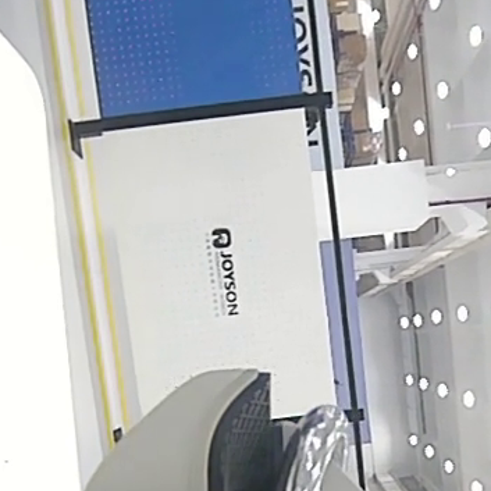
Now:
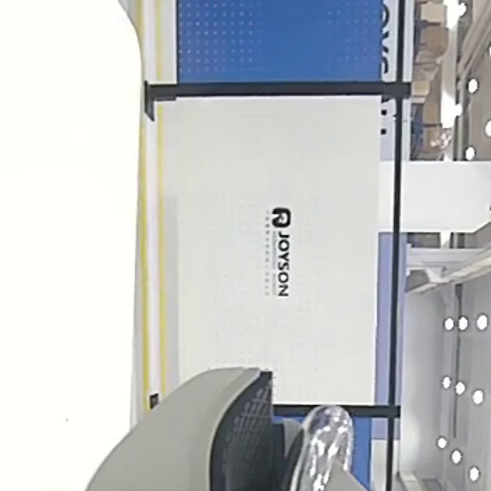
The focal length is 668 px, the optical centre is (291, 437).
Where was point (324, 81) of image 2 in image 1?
[247, 100]
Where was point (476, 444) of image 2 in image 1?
[446, 436]
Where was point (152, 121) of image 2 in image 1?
[80, 158]
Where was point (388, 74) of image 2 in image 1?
[311, 86]
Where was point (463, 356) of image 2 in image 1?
[422, 352]
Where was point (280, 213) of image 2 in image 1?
[219, 234]
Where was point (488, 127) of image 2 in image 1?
[417, 126]
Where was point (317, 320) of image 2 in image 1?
[271, 334]
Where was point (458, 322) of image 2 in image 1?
[412, 319]
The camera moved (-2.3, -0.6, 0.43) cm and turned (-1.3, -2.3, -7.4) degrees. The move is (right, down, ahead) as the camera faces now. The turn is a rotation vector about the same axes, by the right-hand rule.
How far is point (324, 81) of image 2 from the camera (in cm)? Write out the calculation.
Same point in image 1: (247, 100)
Lens distortion: too large to triangulate
Depth: about 266.7 cm
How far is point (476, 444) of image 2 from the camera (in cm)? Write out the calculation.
Same point in image 1: (446, 436)
Lens distortion: small
Corrected for the turn = (446, 436) rotated by (1.3, 2.3, 7.4) degrees = (474, 443)
Parallax in x = 474 - 476 = -2 px, too small to triangulate
Depth: about 1056.5 cm
